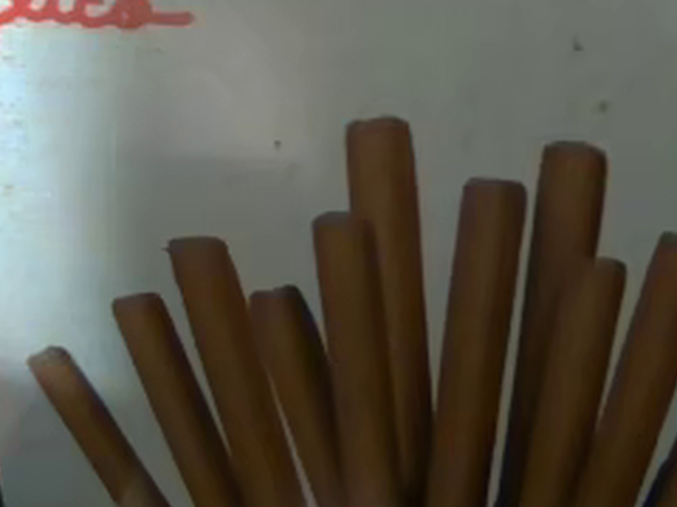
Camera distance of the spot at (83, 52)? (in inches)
2.4 in or so.
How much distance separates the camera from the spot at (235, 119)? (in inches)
2.4 in.
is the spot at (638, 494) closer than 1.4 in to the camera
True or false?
False.
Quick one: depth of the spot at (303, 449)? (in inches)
Close to 2.9 in.
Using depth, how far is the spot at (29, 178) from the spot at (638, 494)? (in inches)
It comes to 2.0 in.
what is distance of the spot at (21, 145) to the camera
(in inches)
About 2.6 in.
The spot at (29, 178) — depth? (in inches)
2.6 in, roughly.
